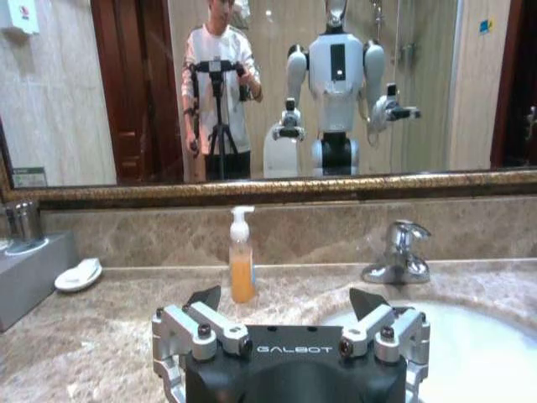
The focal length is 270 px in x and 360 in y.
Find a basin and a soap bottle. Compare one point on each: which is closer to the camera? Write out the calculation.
Basin: at (482, 354), depth ≈ 43.9 cm
Soap bottle: at (241, 264), depth ≈ 53.6 cm
Compare the depths: 43.9 < 53.6
Closer: basin
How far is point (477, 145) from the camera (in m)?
1.812
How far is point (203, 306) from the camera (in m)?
0.144
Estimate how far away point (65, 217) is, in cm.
67.1
